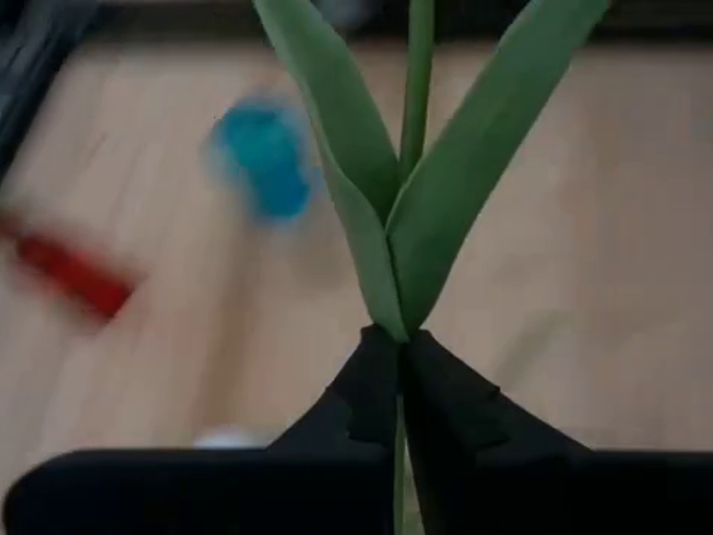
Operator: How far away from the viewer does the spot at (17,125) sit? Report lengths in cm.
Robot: 49.2
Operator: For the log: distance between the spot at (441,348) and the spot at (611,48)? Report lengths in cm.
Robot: 48.8
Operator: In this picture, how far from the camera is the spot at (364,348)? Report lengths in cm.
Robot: 9.4
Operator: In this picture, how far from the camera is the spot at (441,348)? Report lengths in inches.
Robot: 3.7
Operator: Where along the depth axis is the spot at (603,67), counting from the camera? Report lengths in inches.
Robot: 17.8
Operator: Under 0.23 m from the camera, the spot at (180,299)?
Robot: no
